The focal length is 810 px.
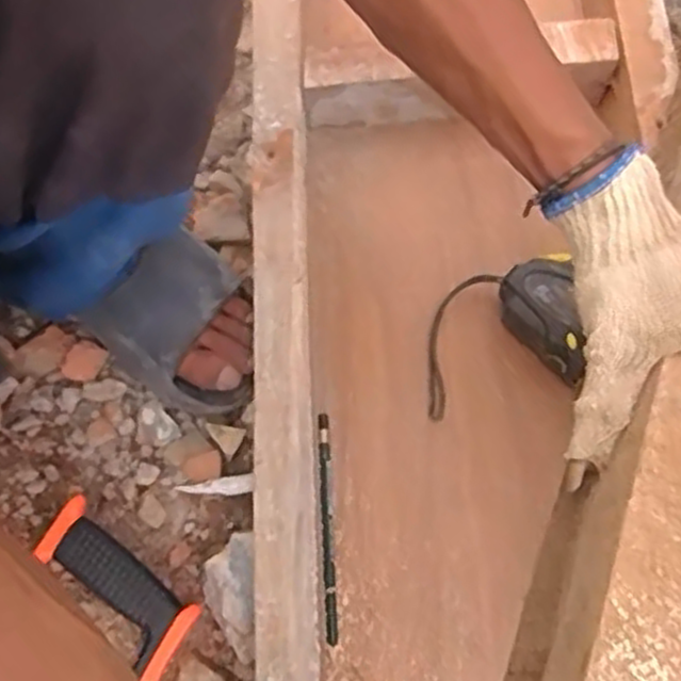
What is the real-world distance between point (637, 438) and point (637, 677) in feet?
0.331

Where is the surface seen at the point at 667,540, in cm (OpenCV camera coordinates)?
(13.7, 8.4, 34.9)

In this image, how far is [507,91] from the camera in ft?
1.277

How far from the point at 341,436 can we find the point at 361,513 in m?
0.053

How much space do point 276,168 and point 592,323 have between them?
0.869 feet

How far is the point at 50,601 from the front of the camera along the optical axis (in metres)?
0.331

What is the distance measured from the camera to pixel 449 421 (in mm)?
558

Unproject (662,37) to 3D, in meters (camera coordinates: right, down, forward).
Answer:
(0.232, -0.219, 0.587)

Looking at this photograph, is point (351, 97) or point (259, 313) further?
point (351, 97)

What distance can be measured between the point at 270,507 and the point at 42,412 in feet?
0.753

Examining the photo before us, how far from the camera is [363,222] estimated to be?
61.3cm

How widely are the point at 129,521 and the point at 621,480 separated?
1.190ft

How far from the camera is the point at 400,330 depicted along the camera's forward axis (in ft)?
1.910

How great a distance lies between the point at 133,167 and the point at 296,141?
260 mm

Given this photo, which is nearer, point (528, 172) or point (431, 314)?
point (528, 172)

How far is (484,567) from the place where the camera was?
52.6 cm

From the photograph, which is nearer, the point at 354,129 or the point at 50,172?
the point at 50,172

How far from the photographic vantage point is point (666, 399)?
0.380 m

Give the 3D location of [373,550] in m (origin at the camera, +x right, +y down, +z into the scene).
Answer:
(0.021, 0.136, 0.533)

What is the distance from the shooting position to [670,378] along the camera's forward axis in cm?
38.5

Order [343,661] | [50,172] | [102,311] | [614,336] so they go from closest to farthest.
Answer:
[50,172] → [614,336] → [343,661] → [102,311]

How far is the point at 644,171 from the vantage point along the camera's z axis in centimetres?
40.7

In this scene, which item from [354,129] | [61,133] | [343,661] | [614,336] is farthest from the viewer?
[354,129]
